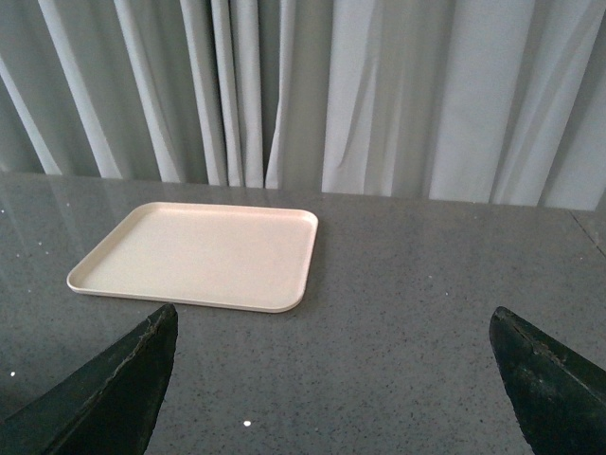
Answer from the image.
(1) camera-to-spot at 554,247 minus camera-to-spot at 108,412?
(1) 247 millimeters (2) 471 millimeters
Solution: 2
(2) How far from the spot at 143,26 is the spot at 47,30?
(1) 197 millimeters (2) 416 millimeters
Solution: 1
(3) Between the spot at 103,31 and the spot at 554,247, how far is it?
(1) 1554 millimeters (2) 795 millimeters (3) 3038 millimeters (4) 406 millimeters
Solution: 2
